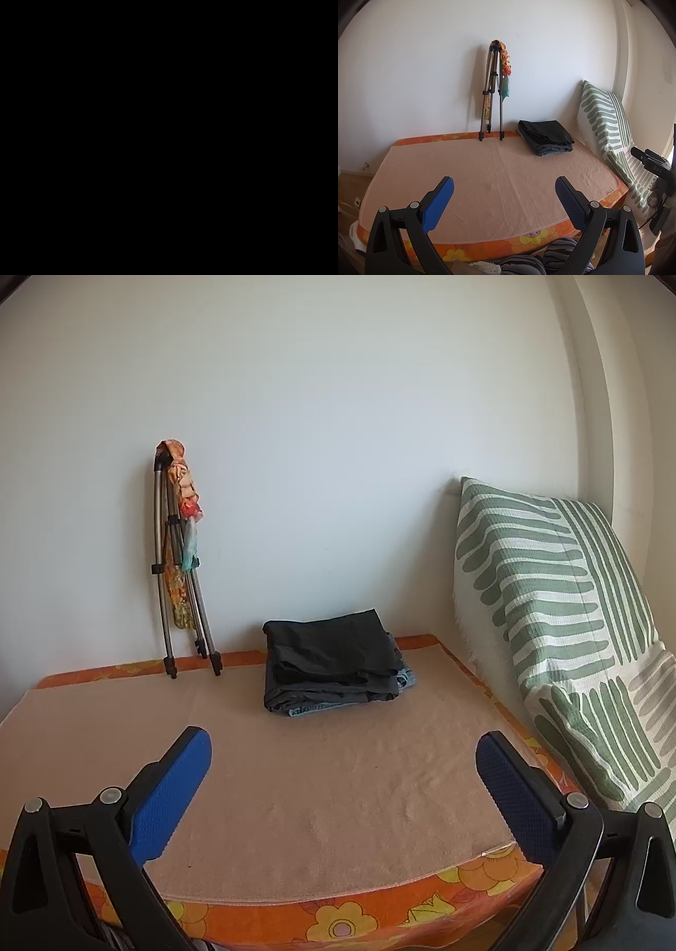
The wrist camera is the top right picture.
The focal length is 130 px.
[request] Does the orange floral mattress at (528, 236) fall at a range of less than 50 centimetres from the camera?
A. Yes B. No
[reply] A
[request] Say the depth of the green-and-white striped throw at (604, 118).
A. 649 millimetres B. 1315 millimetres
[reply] A
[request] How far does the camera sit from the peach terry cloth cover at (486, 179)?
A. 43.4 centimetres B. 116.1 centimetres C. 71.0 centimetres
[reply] A
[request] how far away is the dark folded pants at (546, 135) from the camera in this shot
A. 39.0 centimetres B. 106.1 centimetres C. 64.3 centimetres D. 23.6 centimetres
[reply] C
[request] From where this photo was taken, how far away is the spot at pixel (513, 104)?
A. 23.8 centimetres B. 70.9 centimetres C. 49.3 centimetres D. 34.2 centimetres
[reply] B
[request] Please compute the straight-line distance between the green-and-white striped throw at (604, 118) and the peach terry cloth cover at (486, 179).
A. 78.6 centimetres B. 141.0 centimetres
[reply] A
